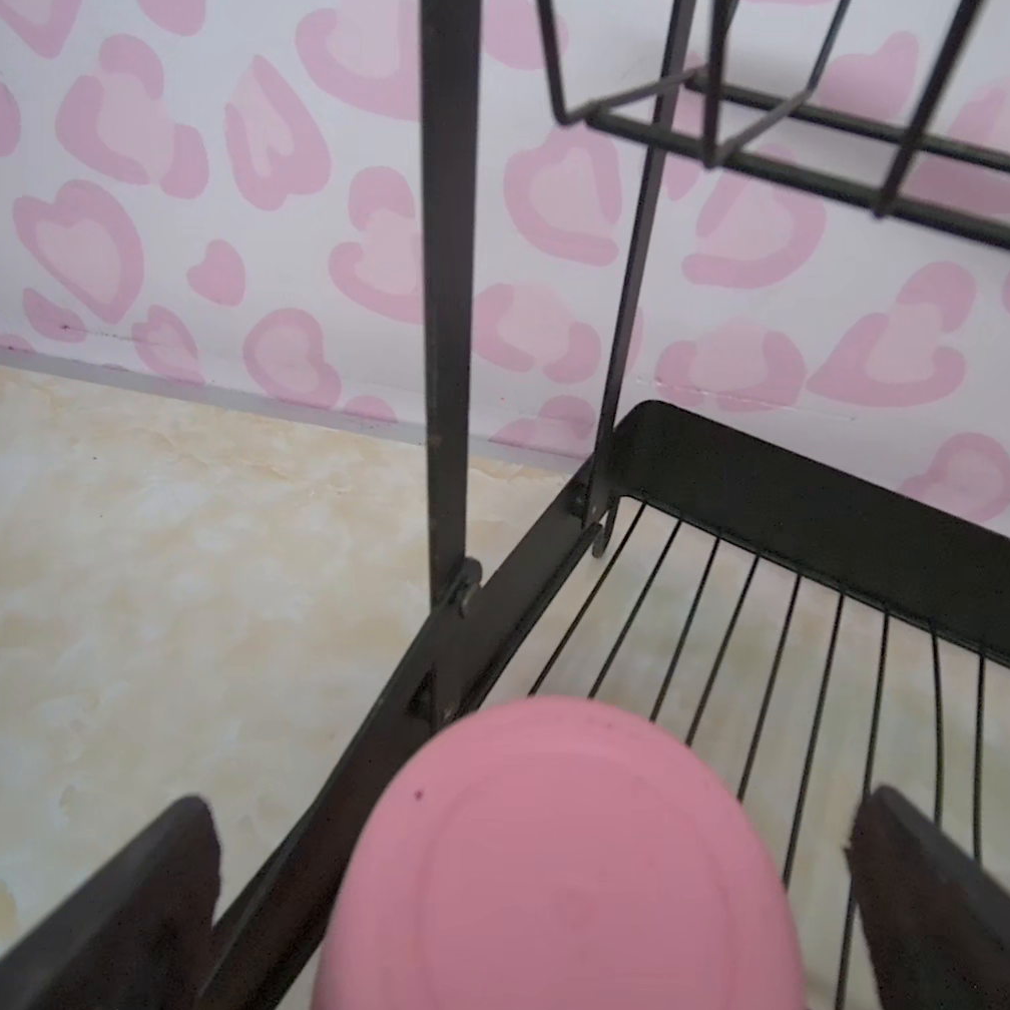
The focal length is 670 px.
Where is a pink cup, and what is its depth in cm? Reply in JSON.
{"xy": [565, 907], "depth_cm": 8.4}
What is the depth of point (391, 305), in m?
0.363
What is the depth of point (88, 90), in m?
0.324
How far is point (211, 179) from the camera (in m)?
0.340
